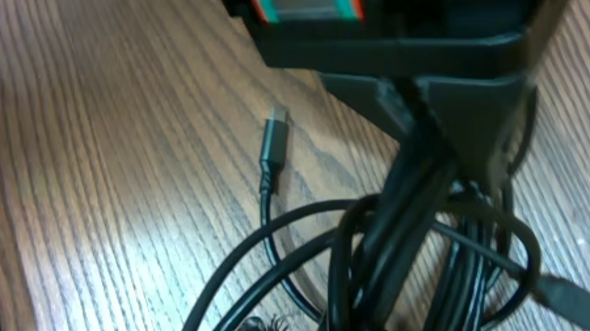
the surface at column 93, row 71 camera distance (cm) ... 24.6
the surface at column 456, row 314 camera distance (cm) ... 16.4
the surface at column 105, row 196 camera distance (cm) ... 23.0
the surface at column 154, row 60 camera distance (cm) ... 23.7
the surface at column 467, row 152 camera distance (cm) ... 11.1
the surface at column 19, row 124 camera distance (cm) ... 25.2
